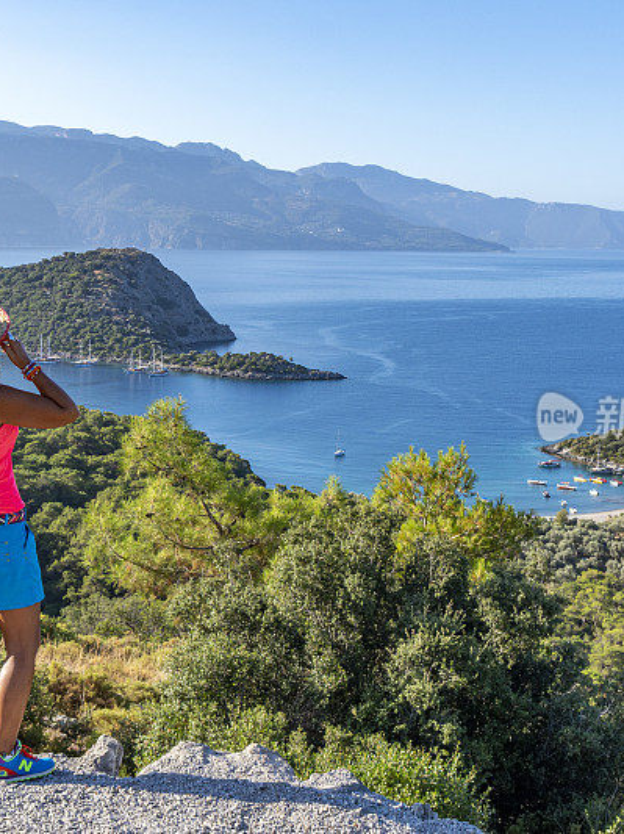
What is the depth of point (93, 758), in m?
4.172
